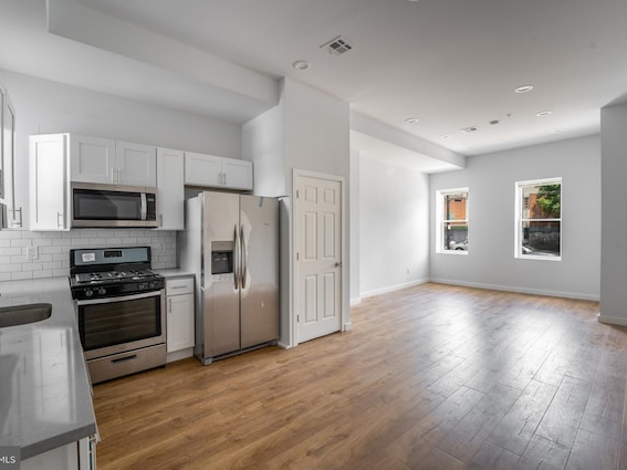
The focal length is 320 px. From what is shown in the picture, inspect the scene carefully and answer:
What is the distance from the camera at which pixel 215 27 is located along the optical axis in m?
2.70

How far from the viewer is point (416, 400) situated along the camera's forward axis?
2.61m

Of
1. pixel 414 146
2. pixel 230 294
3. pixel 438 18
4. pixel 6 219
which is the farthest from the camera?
pixel 414 146

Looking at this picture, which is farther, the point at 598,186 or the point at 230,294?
the point at 598,186

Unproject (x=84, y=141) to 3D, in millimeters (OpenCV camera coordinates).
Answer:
(-2168, -889, 2938)

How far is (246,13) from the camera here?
100 inches

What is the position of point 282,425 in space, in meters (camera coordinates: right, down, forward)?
(-0.22, 1.34, 2.26)

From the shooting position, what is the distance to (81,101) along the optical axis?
127 inches

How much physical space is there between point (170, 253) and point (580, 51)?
4806 millimetres

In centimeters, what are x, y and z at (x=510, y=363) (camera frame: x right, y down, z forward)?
(198, 130, 337)

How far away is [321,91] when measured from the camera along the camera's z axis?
401 cm

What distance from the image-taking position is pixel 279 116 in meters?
3.72

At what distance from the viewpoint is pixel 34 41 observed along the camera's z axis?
2.52 m

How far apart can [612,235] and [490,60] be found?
332cm

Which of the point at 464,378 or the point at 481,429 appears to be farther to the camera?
the point at 464,378

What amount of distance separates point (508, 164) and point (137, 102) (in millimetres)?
7103

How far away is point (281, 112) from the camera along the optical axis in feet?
12.1

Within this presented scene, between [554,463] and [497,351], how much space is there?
73.3 inches

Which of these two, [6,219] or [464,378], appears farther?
[464,378]

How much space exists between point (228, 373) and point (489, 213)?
21.7ft

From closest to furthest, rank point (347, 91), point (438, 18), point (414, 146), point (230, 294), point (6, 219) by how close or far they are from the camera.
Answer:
point (6, 219), point (438, 18), point (230, 294), point (347, 91), point (414, 146)

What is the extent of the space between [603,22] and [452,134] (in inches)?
123

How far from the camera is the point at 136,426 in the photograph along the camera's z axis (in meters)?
2.20
